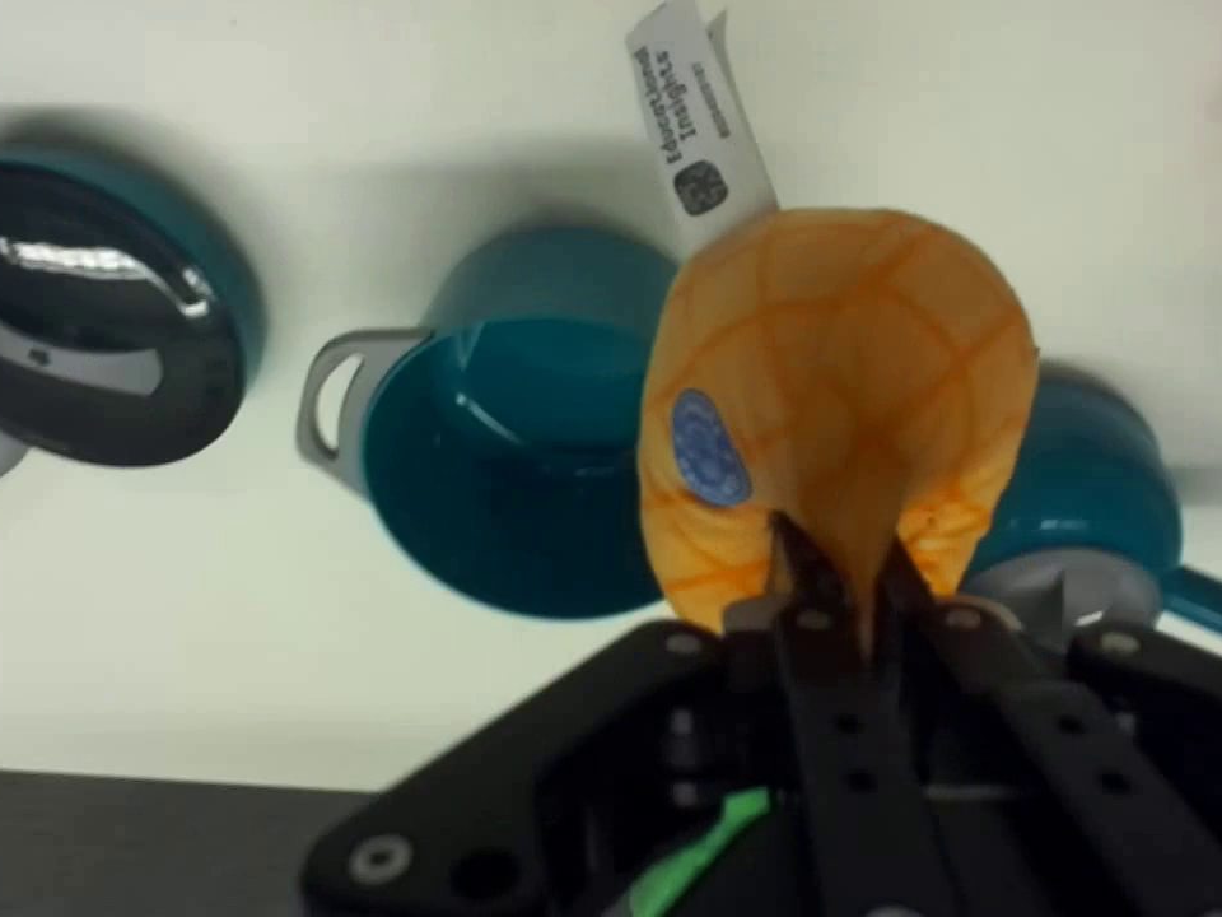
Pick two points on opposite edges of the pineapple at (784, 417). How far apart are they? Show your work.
Physical size ~ 6.7 cm
Edge pixels: (643, 402), (1020, 443)
Size in the image = sqrt((1020 - 643)**2 + (443 - 402)**2) = 379 px
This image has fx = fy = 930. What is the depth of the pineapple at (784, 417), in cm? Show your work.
Distance = focal length * physical size / size in the image = 930 * 6.7 / 379 = 16.4 cm
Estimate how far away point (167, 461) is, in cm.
33.8
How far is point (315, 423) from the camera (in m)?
0.268
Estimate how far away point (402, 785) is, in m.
0.096
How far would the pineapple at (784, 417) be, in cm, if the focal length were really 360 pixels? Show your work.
Distance = focal length * physical size / size in the image = 360 * 6.7 / 379 = 6.4 cm
